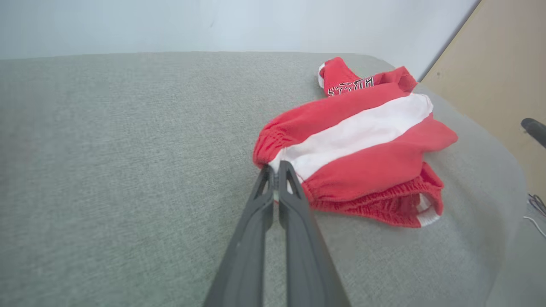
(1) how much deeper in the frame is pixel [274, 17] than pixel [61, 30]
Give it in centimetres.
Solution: 18.8
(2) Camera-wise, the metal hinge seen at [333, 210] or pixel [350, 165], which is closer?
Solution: Not in the image
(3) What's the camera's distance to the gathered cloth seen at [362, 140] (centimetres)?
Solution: 16.8
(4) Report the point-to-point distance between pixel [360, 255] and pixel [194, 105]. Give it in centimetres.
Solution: 21.7
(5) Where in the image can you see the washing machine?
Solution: No washing machine in view
